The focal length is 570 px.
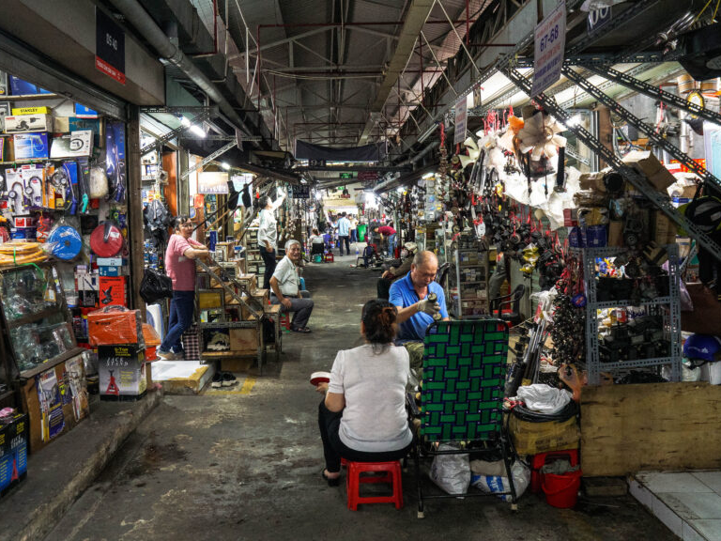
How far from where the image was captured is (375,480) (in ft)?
12.8

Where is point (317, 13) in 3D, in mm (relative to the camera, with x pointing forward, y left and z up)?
(10237, 774, 4591)

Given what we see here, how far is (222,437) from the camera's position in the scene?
5.00 metres

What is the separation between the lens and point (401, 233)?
18470 mm

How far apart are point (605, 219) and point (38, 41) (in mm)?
4287

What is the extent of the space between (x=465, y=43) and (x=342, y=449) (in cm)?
476

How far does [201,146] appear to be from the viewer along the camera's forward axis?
913 centimetres

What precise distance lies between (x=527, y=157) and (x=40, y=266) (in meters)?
4.65

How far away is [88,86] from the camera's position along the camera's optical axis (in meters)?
5.21

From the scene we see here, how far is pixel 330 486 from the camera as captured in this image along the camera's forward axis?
4102 mm

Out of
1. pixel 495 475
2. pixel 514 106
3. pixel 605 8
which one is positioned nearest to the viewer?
pixel 605 8

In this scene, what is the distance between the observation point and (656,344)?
13.6 ft

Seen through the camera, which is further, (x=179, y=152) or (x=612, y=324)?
(x=179, y=152)

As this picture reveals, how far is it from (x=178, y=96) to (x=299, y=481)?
16.4 ft

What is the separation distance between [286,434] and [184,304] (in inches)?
102

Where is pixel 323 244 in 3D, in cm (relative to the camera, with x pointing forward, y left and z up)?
(2568, 169, 116)

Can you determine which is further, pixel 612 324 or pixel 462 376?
pixel 612 324

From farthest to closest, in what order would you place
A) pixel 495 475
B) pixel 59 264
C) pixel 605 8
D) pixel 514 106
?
1. pixel 514 106
2. pixel 59 264
3. pixel 495 475
4. pixel 605 8

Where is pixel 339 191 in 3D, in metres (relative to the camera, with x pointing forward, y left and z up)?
(40.11, 1.52, 5.54)

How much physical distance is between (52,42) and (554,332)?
4.33 m

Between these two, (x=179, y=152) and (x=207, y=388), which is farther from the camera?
(x=179, y=152)

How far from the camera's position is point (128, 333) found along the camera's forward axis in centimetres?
524

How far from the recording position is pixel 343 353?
11.8ft
